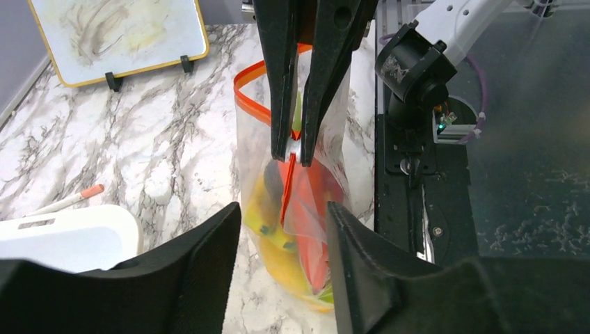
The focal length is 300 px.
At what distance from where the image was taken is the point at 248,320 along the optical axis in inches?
14.24

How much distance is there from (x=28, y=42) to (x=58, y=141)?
30.6 cm

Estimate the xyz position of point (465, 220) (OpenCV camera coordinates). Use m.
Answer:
(0.216, 0.064, 0.386)

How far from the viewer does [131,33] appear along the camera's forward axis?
0.557 metres

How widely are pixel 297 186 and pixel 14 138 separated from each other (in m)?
0.657

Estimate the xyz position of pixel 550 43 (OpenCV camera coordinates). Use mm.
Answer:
(437, -220, 515)

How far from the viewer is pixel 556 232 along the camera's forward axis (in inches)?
14.47

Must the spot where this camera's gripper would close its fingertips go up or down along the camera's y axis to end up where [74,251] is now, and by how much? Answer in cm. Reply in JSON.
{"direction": "down", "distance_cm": 6.8}

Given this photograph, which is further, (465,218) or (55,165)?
(55,165)

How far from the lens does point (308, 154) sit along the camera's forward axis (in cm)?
17.0

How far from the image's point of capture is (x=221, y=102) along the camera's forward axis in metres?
0.542

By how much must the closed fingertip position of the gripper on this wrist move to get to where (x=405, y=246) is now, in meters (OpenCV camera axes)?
(0.144, 0.078, 0.234)

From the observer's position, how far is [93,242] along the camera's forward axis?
12.07 inches

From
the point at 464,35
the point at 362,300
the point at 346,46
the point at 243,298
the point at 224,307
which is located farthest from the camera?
the point at 243,298

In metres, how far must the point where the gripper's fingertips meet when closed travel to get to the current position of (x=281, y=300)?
0.260

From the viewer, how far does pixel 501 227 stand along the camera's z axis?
37.8 cm

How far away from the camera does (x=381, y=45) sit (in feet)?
1.853

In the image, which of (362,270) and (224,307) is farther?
(224,307)

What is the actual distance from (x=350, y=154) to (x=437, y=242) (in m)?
0.171

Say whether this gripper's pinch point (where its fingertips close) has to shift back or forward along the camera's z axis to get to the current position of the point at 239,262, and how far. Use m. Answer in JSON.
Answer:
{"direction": "forward", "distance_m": 0.248}

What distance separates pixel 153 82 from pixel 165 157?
19.0 cm

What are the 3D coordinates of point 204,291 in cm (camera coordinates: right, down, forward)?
(-2.7, 3.6, 8.8)

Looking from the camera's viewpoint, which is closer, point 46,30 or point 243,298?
point 243,298

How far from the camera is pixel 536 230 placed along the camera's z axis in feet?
1.216

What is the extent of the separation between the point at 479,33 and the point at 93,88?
673 millimetres

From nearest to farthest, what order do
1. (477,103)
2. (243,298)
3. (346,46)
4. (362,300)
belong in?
(362,300)
(346,46)
(243,298)
(477,103)

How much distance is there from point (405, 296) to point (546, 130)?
0.527m
